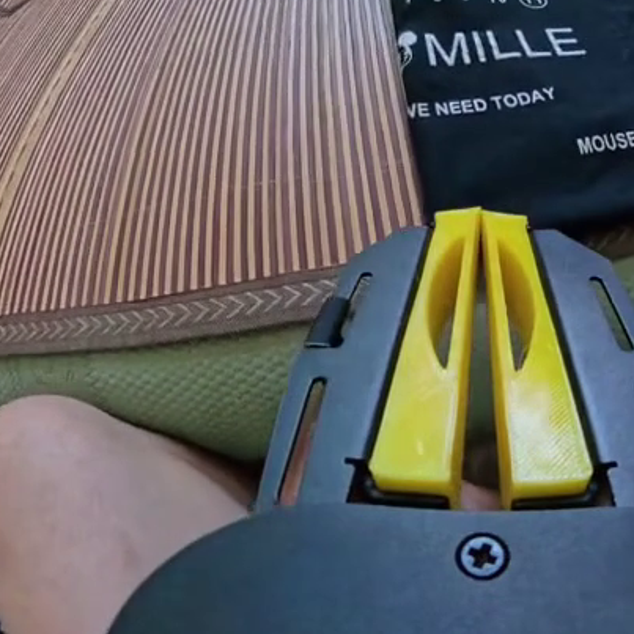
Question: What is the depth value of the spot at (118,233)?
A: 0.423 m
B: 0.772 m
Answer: A

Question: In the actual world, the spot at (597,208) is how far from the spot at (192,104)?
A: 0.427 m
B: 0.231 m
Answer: A

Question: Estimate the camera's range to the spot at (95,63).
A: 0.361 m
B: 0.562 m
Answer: B

